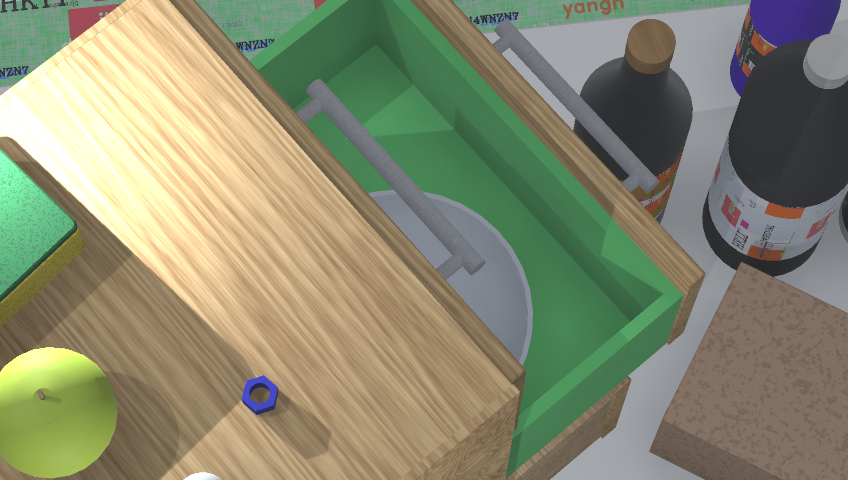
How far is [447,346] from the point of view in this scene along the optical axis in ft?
3.996

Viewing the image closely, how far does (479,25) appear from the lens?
253.7cm

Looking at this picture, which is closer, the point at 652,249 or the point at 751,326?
the point at 652,249

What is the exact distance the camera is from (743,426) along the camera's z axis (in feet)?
5.405

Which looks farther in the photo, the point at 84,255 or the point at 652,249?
the point at 652,249

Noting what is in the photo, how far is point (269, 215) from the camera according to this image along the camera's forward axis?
1239mm

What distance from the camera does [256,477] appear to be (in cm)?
119.7

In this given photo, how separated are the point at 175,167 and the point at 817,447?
58.3 centimetres

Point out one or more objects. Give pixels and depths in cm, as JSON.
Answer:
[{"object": "nut", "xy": [258, 384], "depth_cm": 120.5}]

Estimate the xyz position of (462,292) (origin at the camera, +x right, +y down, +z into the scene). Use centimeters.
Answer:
(2.3, 3.2, 148.9)

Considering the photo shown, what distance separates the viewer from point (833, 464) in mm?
1640

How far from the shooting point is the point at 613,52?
1836mm

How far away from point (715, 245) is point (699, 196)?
0.045 metres

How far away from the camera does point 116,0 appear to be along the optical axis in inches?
100.13

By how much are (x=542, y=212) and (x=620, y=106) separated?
125mm

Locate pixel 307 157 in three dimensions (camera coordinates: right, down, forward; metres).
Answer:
(-0.059, -0.042, 1.249)

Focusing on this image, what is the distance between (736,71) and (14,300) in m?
0.755

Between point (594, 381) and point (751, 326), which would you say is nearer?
point (594, 381)
